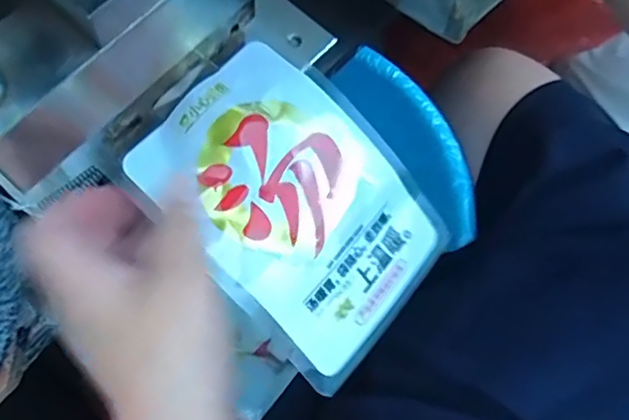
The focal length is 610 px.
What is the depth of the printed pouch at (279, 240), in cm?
33.0
